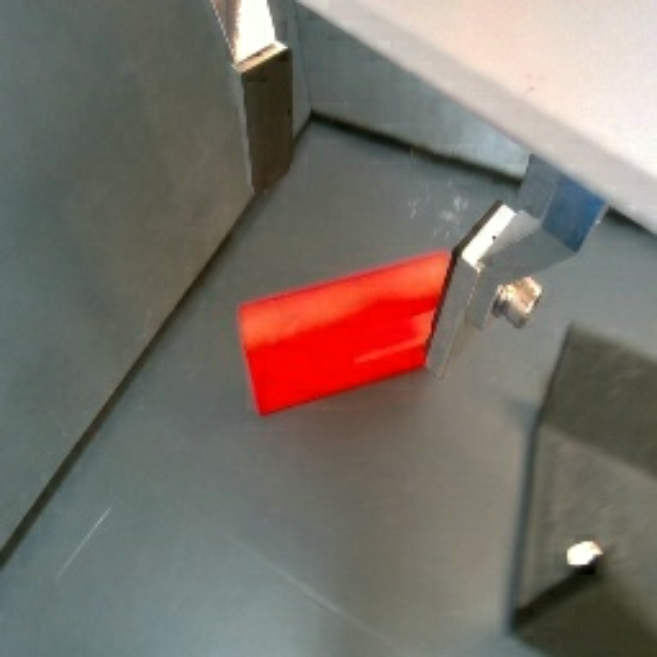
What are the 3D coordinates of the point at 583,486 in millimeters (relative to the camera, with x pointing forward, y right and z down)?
(186, 123, 54)

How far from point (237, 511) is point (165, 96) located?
0.193 metres

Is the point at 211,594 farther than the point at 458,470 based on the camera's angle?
No

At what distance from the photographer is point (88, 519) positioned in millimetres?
190

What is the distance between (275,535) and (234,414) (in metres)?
0.054

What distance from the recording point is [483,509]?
18.9cm

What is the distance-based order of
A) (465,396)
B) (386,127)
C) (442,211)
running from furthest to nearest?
(386,127) > (442,211) > (465,396)

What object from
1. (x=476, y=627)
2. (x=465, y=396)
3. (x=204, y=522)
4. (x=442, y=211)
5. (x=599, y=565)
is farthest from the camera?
(x=442, y=211)

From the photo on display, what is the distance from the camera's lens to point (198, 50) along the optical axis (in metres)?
0.268

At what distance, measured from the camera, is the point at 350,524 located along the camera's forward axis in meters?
0.187

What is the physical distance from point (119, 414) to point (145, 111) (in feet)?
0.443

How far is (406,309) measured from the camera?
0.622ft

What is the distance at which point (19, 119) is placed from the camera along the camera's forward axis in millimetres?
197

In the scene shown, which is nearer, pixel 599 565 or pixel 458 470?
pixel 599 565

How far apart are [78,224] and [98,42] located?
0.082 m

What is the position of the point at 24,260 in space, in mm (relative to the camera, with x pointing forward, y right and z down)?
(193, -144, -26)

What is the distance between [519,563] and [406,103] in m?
0.251

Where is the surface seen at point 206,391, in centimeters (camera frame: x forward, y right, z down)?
(22.2, -6.3, 2.5)

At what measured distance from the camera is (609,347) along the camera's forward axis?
0.187 metres

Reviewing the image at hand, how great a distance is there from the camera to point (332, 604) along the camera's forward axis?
0.172 meters

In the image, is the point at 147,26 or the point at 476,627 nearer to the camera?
the point at 476,627

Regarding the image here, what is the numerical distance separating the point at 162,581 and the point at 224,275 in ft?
0.460

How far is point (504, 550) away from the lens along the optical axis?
0.591ft
